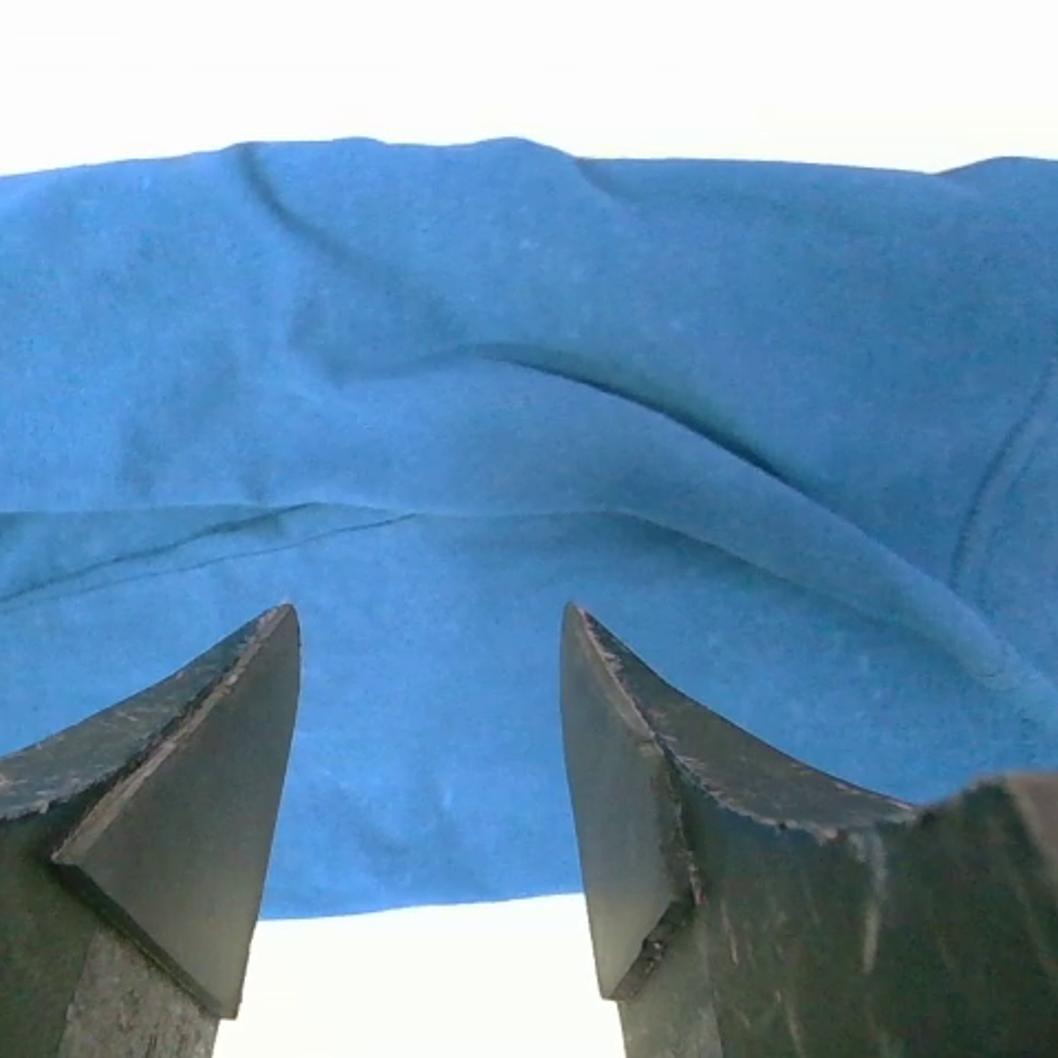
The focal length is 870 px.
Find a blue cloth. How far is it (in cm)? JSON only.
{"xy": [803, 419], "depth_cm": 19.5}
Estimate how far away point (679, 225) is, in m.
0.19
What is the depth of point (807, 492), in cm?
20.0
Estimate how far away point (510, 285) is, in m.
0.20
